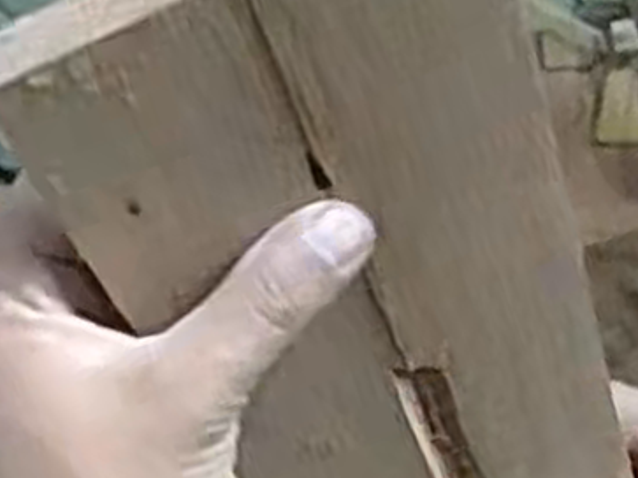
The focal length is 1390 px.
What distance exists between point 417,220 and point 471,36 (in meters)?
0.059

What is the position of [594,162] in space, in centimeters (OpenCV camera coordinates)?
(38.4, -10.6, 192.9)

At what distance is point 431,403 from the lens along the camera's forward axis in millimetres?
429

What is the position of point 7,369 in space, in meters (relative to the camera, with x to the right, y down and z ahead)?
(-0.075, 0.032, 0.337)

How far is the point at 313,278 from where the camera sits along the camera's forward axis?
0.343 meters

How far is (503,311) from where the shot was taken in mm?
411

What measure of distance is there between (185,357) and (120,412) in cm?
2.0

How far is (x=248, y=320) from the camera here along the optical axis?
1.106 feet

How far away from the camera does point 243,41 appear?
31.1 cm

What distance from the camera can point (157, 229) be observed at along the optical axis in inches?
13.36

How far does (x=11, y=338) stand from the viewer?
337mm

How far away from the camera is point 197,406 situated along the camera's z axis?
13.17 inches

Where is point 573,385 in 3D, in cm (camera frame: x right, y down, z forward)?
(8.2, 4.7, 44.4)

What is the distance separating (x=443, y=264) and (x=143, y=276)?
87 millimetres

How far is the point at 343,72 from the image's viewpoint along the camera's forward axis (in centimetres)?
32.7
